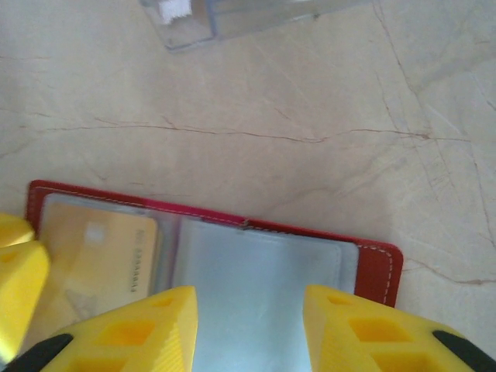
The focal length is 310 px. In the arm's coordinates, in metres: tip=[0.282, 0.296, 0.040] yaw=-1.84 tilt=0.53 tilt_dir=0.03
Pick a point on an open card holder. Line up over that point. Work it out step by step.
Open card holder: at (260, 260)
Spot straight below the gripper: (260, 279)
Offset right in the image ≈ 0.000 m
Offset up in the image ≈ 0.007 m
Image right, in the arm's axes = (cos(yaw), sin(yaw)) = (cos(-1.84), sin(-1.84)) = (-0.266, -0.964)
Image up, in the arm's axes = (-sin(yaw), cos(yaw)) = (0.964, -0.266)
Move = offset right × image right + offset up × image up = 0.000 × (-0.266, -0.964) + 0.007 × (0.964, -0.266) = (0.007, -0.002) m
New position = tip + move = (0.282, 0.296) + (0.007, -0.002) = (0.289, 0.294) m
Length of the move = √(0.007² + (-0.002)²) = 0.007 m
Lined up to begin with (within 0.02 m)? 0.007 < 0.02, so yes
